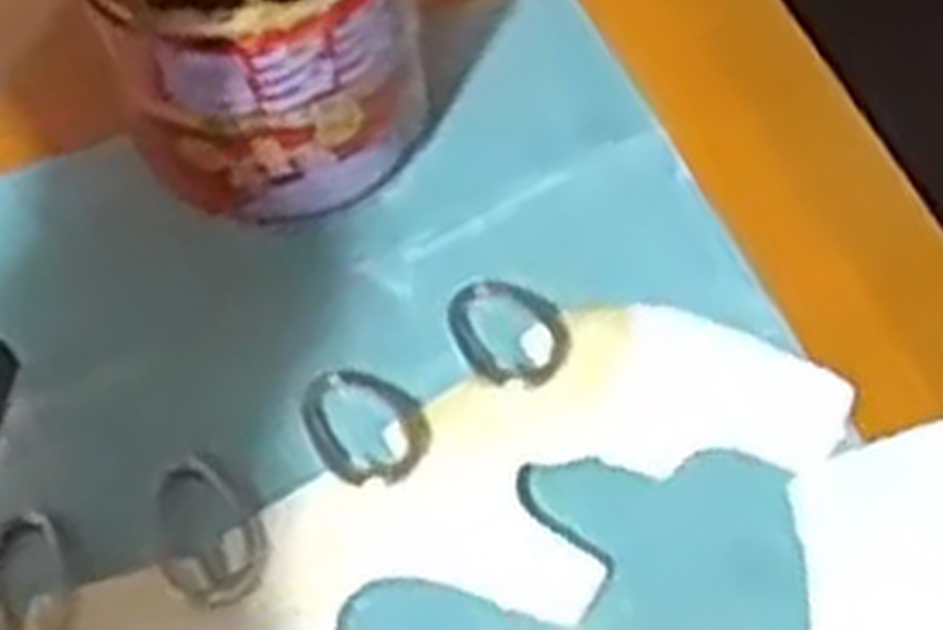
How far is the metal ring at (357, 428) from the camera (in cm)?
40.4
